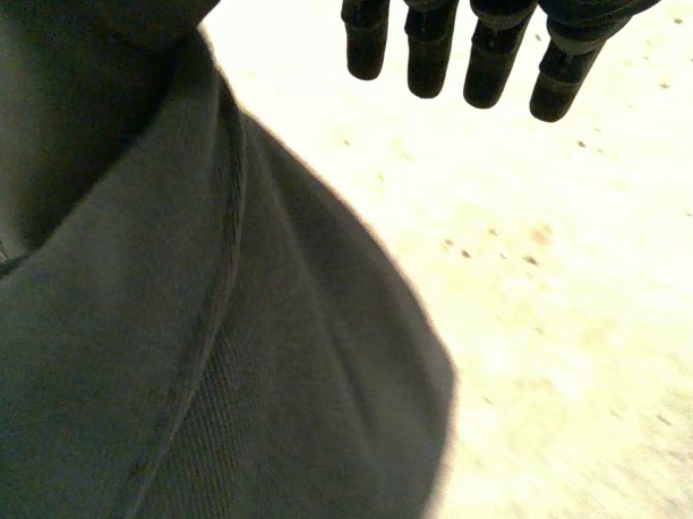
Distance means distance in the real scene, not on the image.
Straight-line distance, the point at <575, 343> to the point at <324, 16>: 48.3 cm.
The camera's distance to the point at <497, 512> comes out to 50.9 cm.
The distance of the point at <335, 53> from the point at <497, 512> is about 57.0 cm.
